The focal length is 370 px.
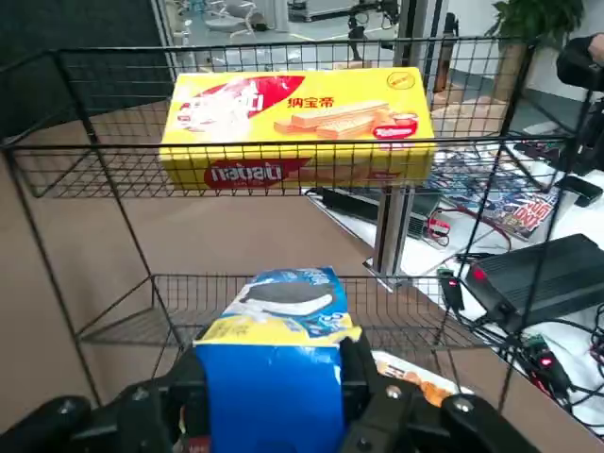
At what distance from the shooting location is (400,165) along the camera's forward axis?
0.259 metres

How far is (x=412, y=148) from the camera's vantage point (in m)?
0.250

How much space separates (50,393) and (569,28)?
386.2 centimetres

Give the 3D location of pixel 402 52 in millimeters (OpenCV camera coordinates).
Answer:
(118, -216, 441)

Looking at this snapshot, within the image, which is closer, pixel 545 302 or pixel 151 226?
pixel 545 302

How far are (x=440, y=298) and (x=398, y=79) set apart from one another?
464mm

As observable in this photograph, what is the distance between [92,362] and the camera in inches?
22.25

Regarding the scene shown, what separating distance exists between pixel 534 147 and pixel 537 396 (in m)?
0.788

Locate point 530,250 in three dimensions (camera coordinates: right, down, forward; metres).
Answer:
(0.410, 0.037, 0.657)

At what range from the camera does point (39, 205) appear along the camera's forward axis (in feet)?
2.985

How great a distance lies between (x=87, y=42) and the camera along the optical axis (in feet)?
3.997

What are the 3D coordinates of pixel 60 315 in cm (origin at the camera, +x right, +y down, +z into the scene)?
(-43.1, 15.1, 63.8)

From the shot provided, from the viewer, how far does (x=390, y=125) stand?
26.4cm

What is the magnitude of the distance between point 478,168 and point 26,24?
1390 mm

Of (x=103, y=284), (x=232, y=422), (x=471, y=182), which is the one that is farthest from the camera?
(x=471, y=182)

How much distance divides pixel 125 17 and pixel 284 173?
1.338 meters

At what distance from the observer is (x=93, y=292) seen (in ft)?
2.231

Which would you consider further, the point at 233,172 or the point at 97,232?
the point at 97,232

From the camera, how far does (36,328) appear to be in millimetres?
618

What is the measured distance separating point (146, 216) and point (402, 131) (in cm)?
74.6

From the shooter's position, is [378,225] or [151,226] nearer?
[378,225]

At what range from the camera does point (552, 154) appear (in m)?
1.011

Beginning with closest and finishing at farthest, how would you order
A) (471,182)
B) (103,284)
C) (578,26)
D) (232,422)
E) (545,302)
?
(232,422)
(545,302)
(103,284)
(471,182)
(578,26)
